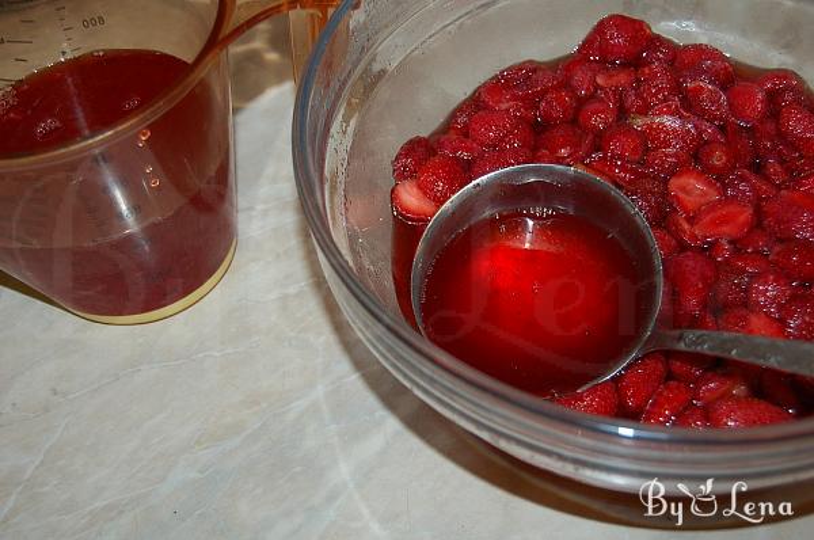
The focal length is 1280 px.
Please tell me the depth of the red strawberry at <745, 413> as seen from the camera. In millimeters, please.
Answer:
440 mm
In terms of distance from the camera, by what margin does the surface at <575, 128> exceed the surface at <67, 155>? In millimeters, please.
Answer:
115 mm
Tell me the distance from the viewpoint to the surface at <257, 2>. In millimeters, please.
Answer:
452 mm
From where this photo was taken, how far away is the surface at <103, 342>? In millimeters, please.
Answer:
510 mm
